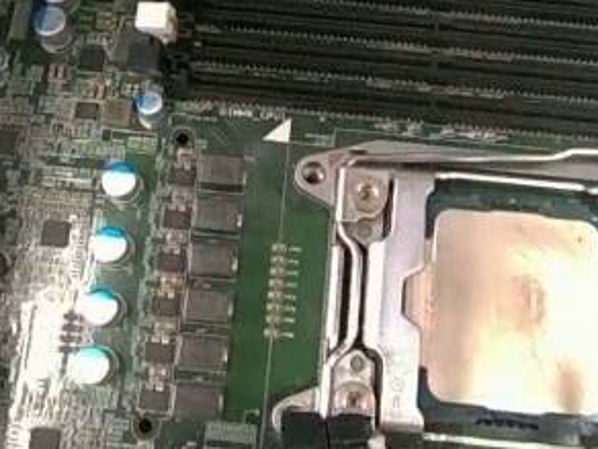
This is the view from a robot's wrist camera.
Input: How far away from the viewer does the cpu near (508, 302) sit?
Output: 18.4 cm
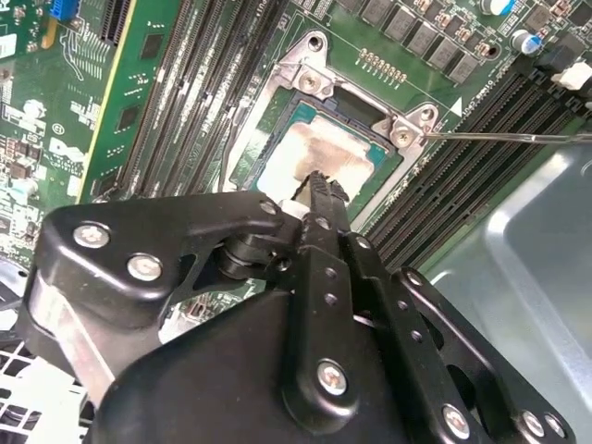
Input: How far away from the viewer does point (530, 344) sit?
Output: 14.2 cm
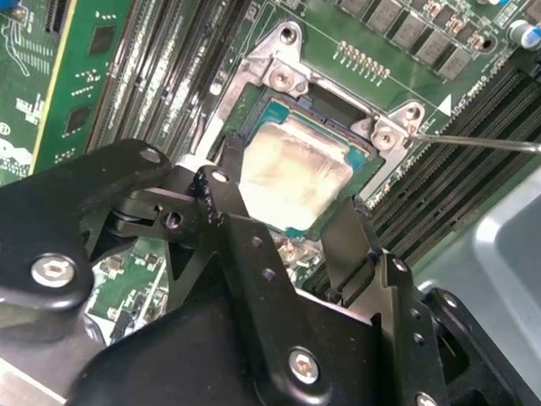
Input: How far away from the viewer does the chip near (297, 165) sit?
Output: 14.9 cm
